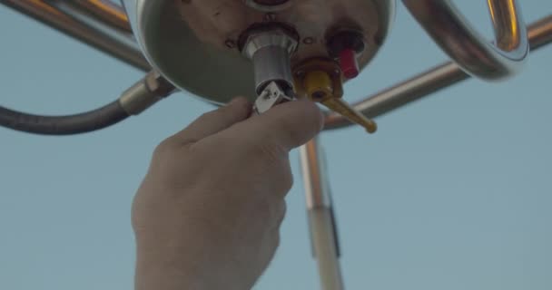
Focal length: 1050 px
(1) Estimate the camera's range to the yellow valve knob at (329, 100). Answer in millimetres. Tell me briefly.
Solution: The camera is 886 mm from the yellow valve knob at (329, 100).
